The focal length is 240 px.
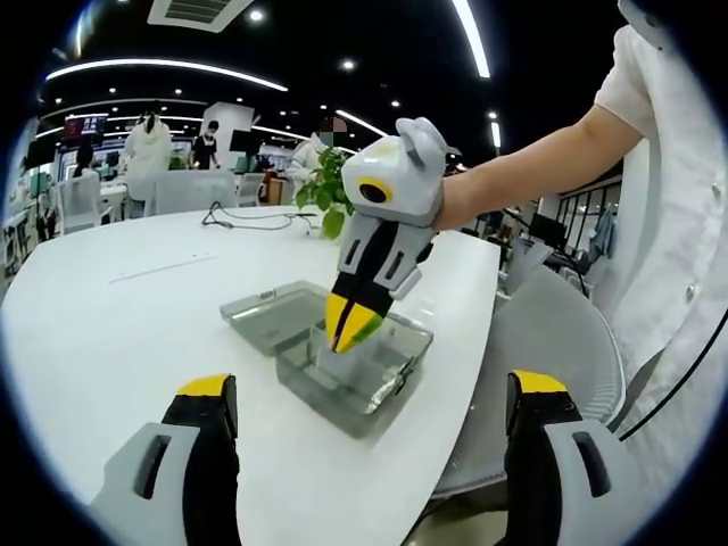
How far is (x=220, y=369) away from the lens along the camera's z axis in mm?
210

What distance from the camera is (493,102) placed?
2.871 m

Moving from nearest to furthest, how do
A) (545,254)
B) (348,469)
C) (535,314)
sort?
(348,469)
(535,314)
(545,254)

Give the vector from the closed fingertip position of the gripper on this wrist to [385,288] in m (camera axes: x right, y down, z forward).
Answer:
(0.009, -0.045, 0.076)

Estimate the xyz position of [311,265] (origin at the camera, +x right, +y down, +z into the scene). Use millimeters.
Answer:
(-135, -15, 545)

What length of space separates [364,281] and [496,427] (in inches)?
8.43

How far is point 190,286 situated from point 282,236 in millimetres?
418

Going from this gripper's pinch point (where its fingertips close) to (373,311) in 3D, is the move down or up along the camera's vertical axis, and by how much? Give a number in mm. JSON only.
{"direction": "up", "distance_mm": 28}

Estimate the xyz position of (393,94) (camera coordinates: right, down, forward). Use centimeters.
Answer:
(43.6, -326.3, 352.8)

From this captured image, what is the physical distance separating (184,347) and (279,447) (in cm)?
17.2

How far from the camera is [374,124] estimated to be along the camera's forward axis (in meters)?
4.705

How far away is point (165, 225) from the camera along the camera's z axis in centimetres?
60.6

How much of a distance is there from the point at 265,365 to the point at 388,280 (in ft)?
0.566

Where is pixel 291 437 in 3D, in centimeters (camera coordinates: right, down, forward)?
(-6.8, 14.5, 16.5)

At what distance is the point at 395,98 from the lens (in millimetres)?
3625

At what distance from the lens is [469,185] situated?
0.226 m

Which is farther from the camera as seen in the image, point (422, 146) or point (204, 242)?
point (204, 242)

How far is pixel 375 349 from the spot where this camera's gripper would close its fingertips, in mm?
197

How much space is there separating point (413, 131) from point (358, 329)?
6.26 inches

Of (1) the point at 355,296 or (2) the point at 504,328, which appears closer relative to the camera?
(1) the point at 355,296

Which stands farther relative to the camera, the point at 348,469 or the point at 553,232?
the point at 553,232

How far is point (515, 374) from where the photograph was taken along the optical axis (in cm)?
9.4

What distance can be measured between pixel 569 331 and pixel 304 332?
33.2cm

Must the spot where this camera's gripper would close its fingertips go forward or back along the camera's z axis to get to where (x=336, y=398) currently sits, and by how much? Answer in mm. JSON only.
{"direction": "forward", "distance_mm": 57}

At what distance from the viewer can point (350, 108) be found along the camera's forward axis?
423.0 centimetres

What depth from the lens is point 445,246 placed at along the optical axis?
111.1 centimetres

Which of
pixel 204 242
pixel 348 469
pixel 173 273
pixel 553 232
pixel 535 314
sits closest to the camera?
pixel 348 469
